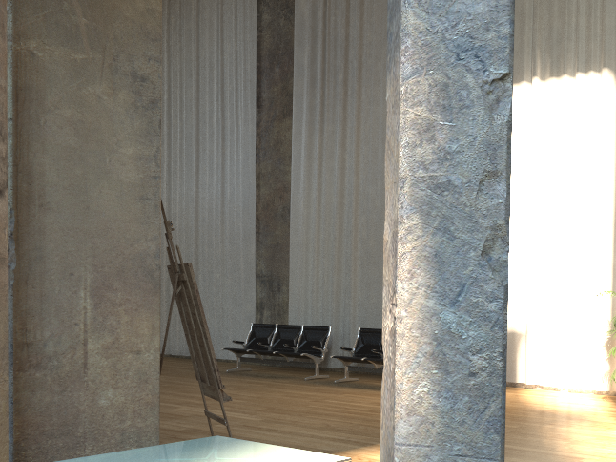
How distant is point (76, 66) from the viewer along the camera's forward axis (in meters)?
5.58

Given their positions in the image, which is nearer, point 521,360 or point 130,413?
point 130,413

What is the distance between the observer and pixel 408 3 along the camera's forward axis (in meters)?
2.42

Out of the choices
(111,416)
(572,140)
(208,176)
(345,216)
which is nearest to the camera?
(111,416)

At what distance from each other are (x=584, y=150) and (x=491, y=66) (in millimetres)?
9685

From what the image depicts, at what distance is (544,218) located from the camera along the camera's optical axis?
1186 cm

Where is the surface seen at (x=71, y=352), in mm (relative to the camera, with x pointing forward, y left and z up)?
(5415, 1497, -778)

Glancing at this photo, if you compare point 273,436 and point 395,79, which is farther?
point 273,436

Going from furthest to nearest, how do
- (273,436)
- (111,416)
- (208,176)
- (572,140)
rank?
(208,176)
(572,140)
(273,436)
(111,416)

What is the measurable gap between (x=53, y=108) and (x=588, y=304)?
26.6ft

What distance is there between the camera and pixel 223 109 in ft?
54.2

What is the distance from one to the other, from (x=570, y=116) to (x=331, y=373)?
5.67 meters

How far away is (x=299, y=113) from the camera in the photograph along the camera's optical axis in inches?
597

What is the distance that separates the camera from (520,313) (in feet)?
39.2

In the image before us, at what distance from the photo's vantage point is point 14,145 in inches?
206

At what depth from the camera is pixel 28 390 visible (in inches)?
204

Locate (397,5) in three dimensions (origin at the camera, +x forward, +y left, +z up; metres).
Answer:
(2.52, -0.26, 0.65)

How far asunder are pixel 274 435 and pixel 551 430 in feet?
9.07

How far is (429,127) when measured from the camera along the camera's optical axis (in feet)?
7.84

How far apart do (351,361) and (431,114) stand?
1050 cm

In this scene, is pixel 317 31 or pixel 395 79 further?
pixel 317 31

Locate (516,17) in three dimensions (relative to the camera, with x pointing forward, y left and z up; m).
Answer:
(12.39, -3.03, 3.07)

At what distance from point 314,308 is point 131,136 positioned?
29.5 feet
